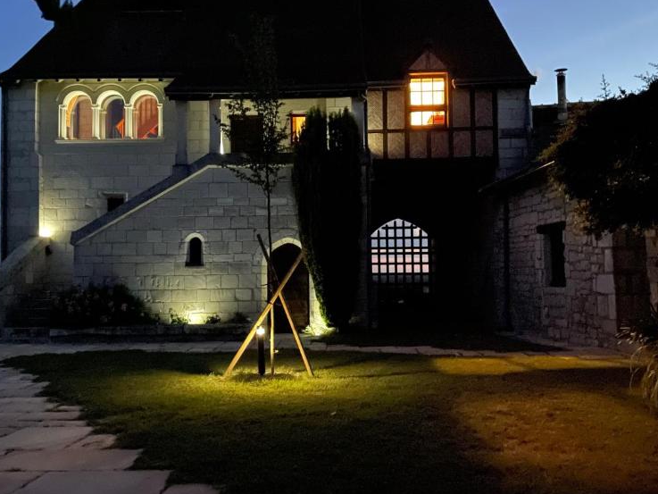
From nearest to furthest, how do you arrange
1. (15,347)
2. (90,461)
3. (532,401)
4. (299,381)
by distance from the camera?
(90,461), (532,401), (299,381), (15,347)

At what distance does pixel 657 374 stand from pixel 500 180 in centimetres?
964

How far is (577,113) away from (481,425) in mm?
4768

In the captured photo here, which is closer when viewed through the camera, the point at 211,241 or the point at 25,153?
the point at 211,241

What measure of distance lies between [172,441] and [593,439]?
3.02m

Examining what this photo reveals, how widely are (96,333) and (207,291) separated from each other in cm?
232

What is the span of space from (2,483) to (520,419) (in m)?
3.81

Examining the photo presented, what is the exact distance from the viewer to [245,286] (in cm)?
1366

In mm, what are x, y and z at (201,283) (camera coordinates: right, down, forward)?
(-2645, 753, 13638)

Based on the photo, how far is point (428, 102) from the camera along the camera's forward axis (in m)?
16.1

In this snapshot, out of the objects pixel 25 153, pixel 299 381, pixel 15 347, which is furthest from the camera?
pixel 25 153

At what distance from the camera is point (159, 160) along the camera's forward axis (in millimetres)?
16384

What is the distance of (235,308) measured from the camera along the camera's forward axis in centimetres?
1359

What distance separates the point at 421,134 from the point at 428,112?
561mm

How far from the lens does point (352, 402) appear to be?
6.29m

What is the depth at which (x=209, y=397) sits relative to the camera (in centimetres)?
671

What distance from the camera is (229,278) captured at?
13.7 metres

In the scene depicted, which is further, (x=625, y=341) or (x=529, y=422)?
(x=625, y=341)

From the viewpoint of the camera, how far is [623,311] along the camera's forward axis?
1012 cm

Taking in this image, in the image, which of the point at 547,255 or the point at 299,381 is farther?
the point at 547,255

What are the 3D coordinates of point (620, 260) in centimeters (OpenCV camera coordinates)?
(440, 20, 1015)

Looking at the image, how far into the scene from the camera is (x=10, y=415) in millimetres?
6161

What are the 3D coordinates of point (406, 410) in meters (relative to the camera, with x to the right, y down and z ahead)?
(0.67, 1.41, 5.82)
